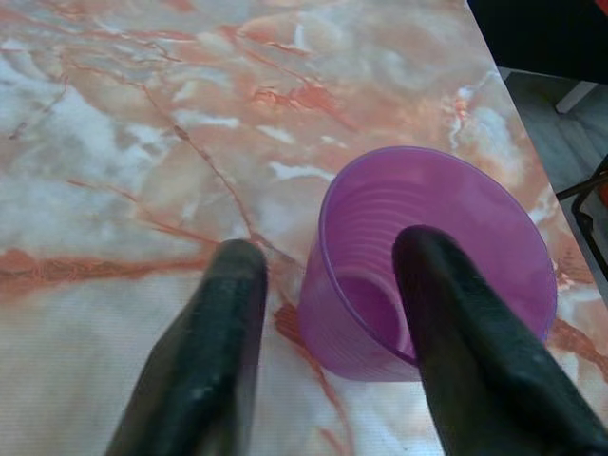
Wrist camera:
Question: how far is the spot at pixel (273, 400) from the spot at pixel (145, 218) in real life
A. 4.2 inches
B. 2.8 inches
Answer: A

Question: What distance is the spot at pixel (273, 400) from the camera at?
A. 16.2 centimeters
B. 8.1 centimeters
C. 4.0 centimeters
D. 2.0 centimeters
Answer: A

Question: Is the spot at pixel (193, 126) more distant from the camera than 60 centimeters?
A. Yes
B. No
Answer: B

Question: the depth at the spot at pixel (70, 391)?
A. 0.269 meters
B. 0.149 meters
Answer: B

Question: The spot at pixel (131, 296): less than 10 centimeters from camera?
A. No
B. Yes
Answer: A

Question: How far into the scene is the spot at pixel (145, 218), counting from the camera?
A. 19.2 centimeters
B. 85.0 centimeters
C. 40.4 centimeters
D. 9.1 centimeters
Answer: A

